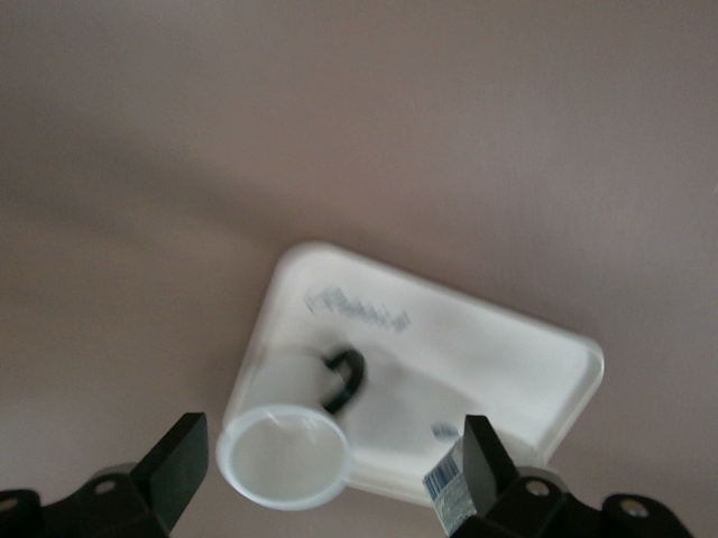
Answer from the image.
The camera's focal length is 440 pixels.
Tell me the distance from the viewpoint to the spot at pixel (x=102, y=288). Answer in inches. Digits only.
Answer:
13.7
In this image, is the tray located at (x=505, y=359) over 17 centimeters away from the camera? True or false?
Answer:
true
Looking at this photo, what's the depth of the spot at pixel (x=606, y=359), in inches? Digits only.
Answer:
15.8
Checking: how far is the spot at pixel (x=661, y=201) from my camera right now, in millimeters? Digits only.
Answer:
350
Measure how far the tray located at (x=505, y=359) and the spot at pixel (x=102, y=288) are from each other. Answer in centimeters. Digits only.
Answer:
34.8
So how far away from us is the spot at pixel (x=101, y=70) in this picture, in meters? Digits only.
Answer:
0.294
